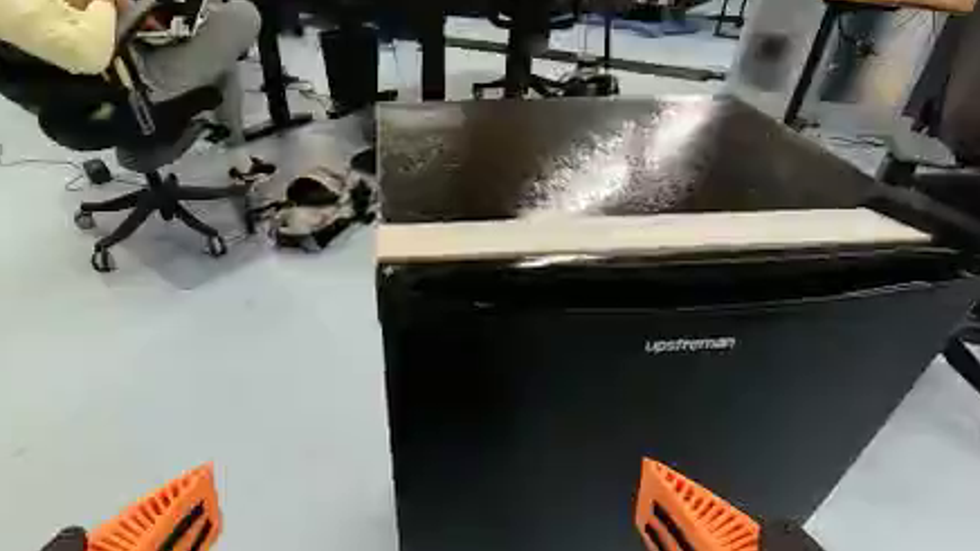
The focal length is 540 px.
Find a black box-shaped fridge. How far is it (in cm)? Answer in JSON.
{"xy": [587, 448], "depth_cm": 47.9}
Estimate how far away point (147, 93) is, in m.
1.512
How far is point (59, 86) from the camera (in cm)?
144.6
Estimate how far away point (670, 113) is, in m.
0.623
